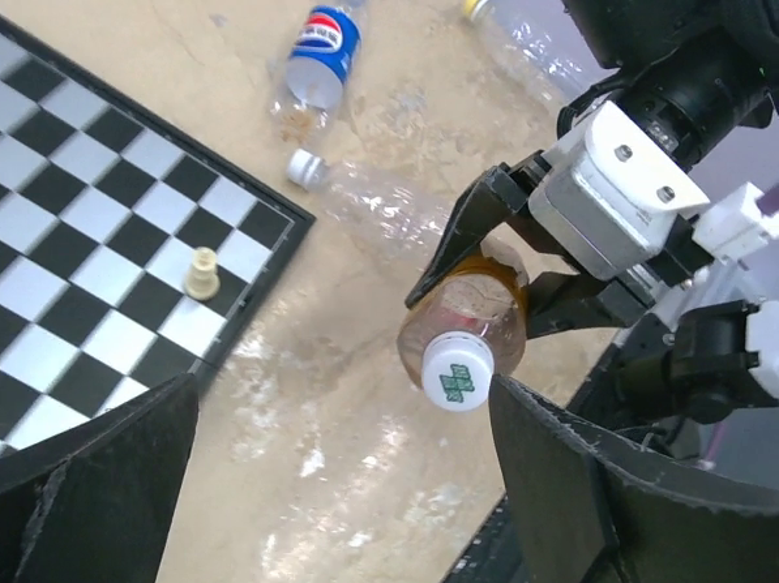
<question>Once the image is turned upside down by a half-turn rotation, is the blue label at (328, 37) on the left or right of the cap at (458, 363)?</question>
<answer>right</answer>
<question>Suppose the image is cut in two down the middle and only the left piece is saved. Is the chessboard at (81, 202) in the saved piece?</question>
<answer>yes</answer>
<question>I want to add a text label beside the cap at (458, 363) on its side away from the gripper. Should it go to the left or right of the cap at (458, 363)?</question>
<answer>right</answer>
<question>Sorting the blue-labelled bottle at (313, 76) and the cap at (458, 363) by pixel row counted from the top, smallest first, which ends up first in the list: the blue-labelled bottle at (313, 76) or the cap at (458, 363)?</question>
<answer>the blue-labelled bottle</answer>
